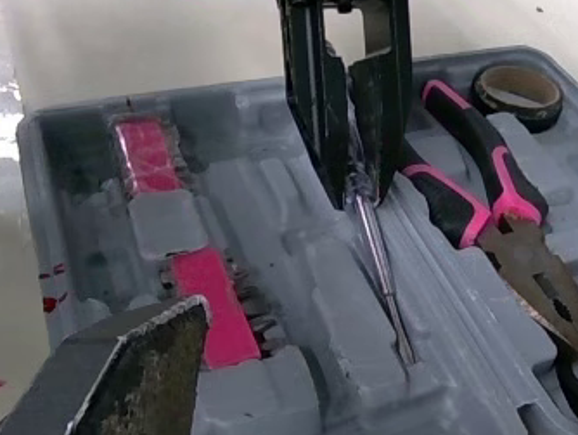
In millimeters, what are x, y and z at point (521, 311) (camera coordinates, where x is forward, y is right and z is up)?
(220, 78, -31)

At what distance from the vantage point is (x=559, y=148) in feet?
0.992

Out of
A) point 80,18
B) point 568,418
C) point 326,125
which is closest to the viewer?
point 568,418

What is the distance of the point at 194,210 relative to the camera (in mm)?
247

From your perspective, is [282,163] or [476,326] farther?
[282,163]

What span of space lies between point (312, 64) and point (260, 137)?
3.00 inches

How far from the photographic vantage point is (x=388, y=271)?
0.231 metres

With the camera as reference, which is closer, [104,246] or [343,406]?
[343,406]

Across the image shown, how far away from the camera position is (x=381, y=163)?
23.6cm

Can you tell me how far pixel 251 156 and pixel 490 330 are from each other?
0.412 feet

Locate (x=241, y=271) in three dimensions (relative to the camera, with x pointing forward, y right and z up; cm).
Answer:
(23.3, -1.6, -1.8)

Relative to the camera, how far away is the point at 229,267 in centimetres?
23.1

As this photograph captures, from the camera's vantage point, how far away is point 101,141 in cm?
28.3

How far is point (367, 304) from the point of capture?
223mm

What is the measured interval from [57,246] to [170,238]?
1.38 inches

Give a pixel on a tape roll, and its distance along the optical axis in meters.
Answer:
(521, 89), 0.322 meters

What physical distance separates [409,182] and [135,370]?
0.647ft

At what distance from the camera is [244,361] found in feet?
0.654
